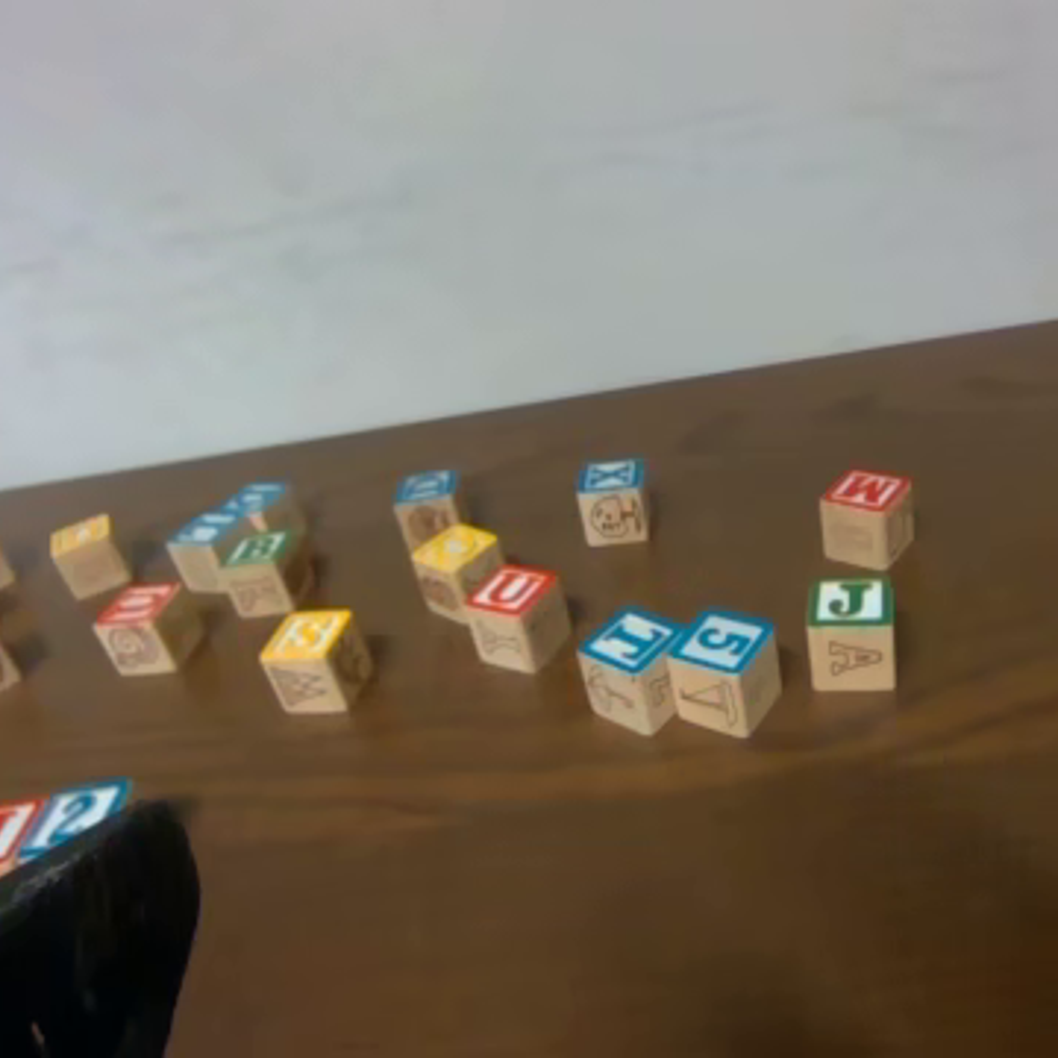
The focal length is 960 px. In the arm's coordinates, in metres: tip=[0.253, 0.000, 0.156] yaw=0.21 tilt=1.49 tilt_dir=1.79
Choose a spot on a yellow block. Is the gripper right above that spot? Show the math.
Yellow block: at (312, 630)
Spot straight below the gripper: below the picture
Error right in the picture ≈ -0.163 m
Error up in the picture ≈ 0.253 m
Picture right, in the arm's axes = (cos(yaw), sin(yaw)) = (cos(0.21), sin(0.21)) = (0.978, 0.208)
Picture up, in the arm's axes = (-sin(yaw), cos(yaw)) = (-0.208, 0.978)
Move = error right × picture right + error up × picture up = -0.163 × (0.978, 0.208) + 0.253 × (-0.208, 0.978) = (-0.212, 0.214) m
New position = tip + move = (0.253, 0.000) + (-0.212, 0.214) = (0.041, 0.214) m
Distance to move = √((-0.212)² + 0.214²) = 0.301 m
Lined up (within 0.02 m)? 0.301 ≥ 0.02, so no
